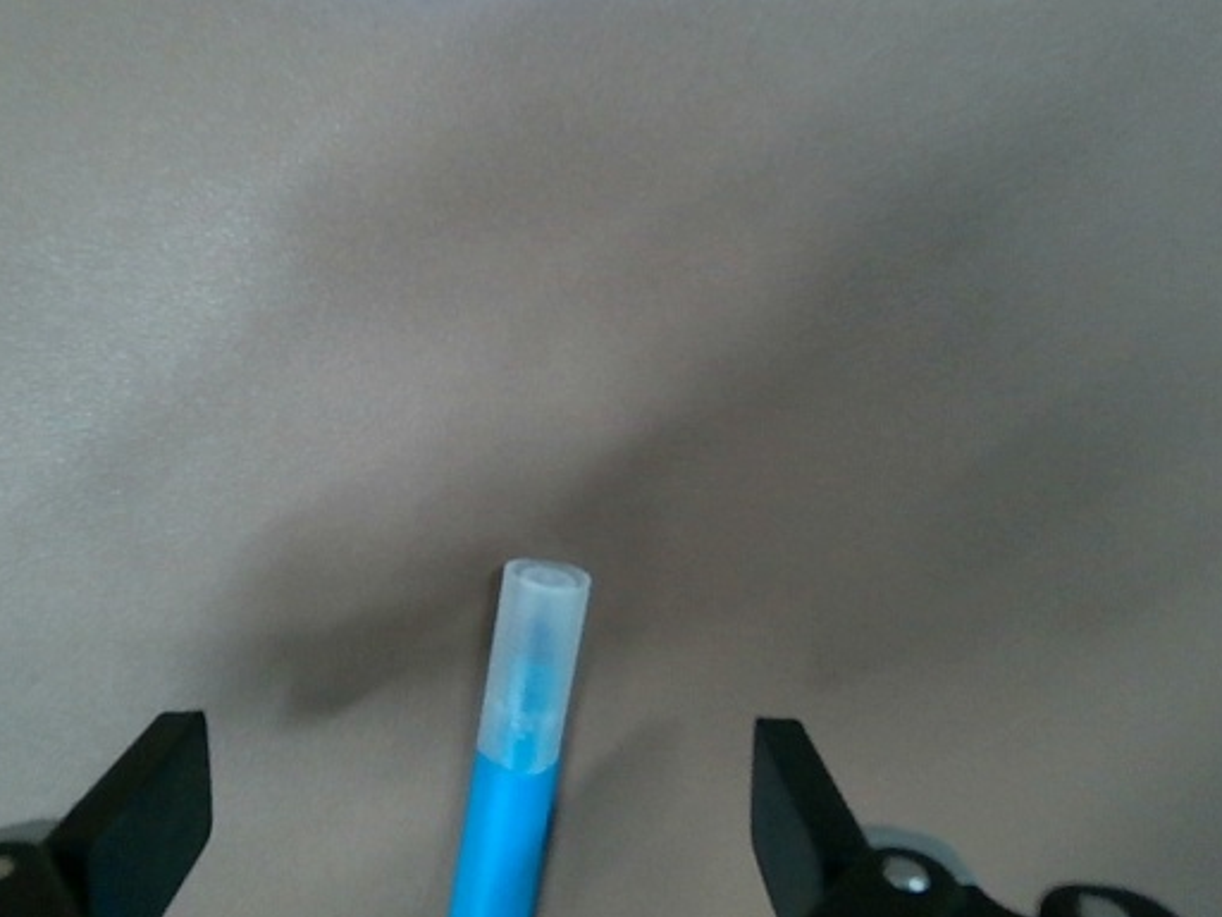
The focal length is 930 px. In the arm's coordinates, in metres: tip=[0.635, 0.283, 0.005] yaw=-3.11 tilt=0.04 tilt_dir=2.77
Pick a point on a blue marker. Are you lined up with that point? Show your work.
Blue marker: pixel (519, 784)
Going straight down, the gripper lands at: (491, 730)
Offset right in the picture ≈ 0.005 m
Offset up in the picture ≈ -0.010 m
Picture right, in the arm's axes = (cos(yaw), sin(yaw)) = (cos(-3.11), sin(-3.11)) = (-1.000, -0.032)
Picture up, in the arm's axes = (-sin(yaw), cos(yaw)) = (0.032, -1.000)
Move = offset right × picture right + offset up × picture up = 0.005 × (-1.000, -0.032) + (-0.010) × (0.032, -1.000) = (-0.005, 0.010) m
Target = tip + move = (0.635, 0.283) + (-0.005, 0.010) = (0.630, 0.293) m
Distance to move = √((-0.005)² + 0.010²) = 0.011 m
Lined up (within 0.02 m)? 0.011 < 0.02, so yes
